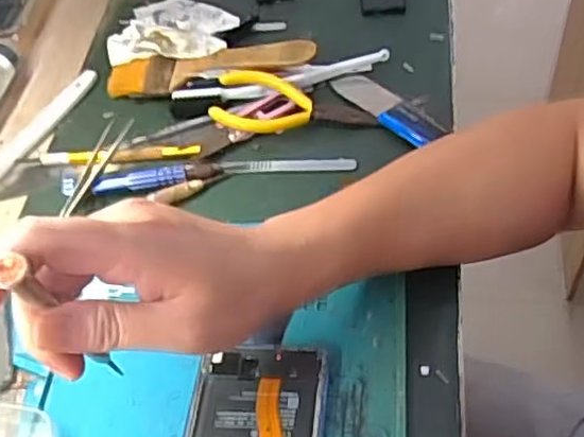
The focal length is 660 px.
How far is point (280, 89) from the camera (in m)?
0.481
